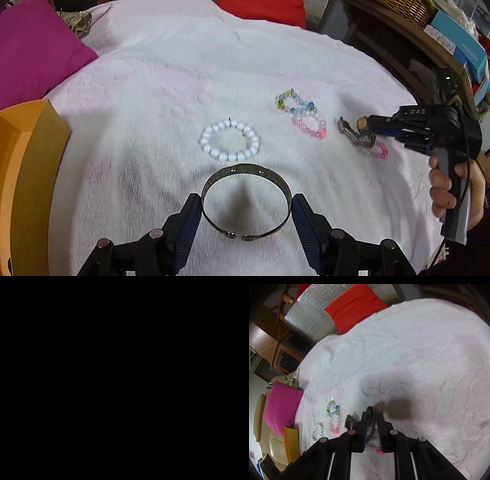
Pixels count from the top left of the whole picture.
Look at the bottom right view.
Give the depth of the buckle at (349,421) relative to the camera.
16.1 centimeters
Quick one: how much further out is the point at (378,356) than the point at (364,443)?
12.1 centimeters
Find the distance between the point at (425,372) and the camera.
12.5 centimeters
In three-dimensional space, how far apart are the buckle at (349,421) and the point at (371,399)?
5.8 centimeters
Depth-wise, the point at (308,402) or the point at (371,399): which comes first?
the point at (371,399)
what's the real distance the point at (338,340) to the point at (331,372)
25.3 centimeters
Depth reading at the point at (331,372)?
30.6 centimeters
